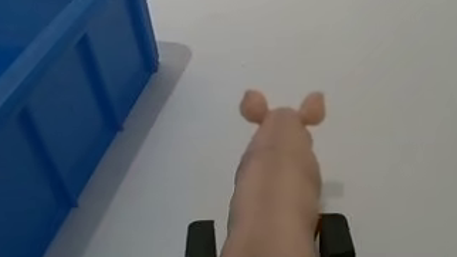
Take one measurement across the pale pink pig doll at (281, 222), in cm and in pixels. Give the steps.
Real size ≈ 2.6 cm
Edge pixels: (228, 221), (316, 223)
Apparent size = √((316 - 228)² + (223 - 221)²) = 88 px
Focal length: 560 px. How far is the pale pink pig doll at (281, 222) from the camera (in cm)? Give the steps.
Distance = focal length × real size / apparent size = 560 × 2.6 / 88 = 16.5 cm
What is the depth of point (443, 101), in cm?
26.3
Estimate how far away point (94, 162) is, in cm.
24.6
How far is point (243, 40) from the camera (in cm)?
32.0
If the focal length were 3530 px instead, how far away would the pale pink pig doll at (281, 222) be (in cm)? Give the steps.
Distance = focal length × real size / apparent size = 3530 × 2.6 / 88 = 104.3 cm
